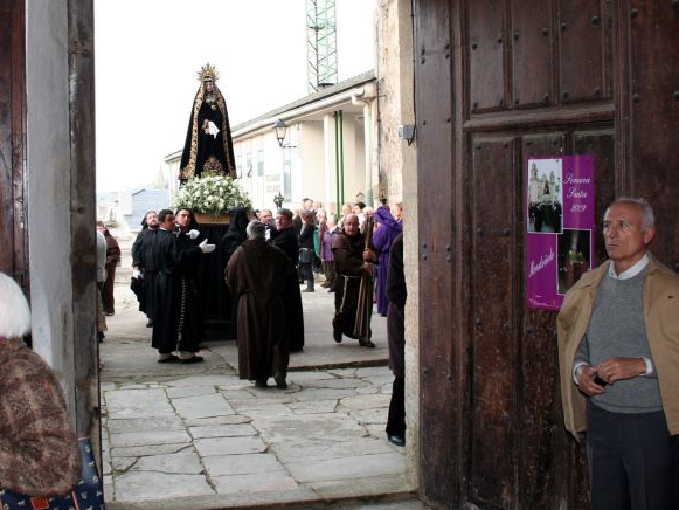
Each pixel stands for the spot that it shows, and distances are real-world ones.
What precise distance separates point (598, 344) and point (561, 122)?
45.8 inches

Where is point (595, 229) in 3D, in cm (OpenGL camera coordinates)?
(122, 12, -474)

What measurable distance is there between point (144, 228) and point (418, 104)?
32.2ft

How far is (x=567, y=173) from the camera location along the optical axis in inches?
191

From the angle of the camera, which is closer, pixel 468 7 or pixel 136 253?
pixel 468 7

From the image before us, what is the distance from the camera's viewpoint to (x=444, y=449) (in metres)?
5.65

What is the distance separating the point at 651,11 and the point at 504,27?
2.87 ft

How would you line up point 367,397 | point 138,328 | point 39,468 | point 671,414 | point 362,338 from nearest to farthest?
point 39,468 → point 671,414 → point 367,397 → point 362,338 → point 138,328

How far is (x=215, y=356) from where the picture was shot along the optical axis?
12368mm

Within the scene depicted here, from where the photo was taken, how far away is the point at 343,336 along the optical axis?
1390cm

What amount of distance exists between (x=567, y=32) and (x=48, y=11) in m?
2.54

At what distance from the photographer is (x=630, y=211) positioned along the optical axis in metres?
4.24

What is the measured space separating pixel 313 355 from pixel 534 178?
7.40 metres

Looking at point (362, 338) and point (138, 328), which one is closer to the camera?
point (362, 338)

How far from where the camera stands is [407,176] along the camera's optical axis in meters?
6.05

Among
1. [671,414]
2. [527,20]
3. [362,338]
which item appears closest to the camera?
[671,414]

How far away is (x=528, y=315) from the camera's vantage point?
16.6 feet

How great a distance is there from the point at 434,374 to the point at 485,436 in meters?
0.49

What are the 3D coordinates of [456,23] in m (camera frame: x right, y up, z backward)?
(0.63, 1.25, -5.38)

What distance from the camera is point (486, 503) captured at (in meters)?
5.40

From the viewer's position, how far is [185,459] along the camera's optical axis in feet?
24.0

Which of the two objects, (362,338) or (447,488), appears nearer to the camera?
(447,488)

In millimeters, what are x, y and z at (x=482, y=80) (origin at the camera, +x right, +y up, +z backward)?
(757, 928, -5267)
